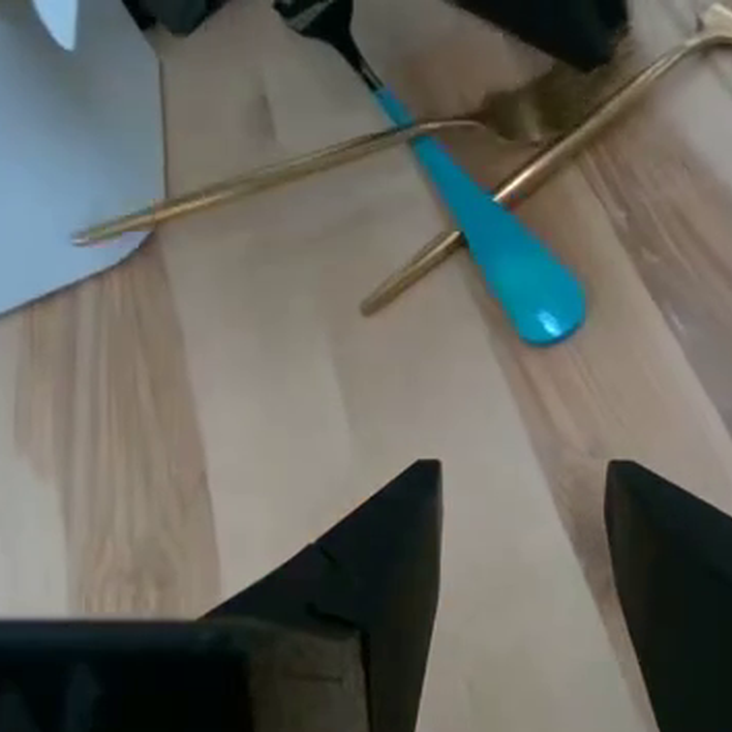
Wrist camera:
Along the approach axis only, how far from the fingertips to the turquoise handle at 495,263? 3.4 in along the approach axis.
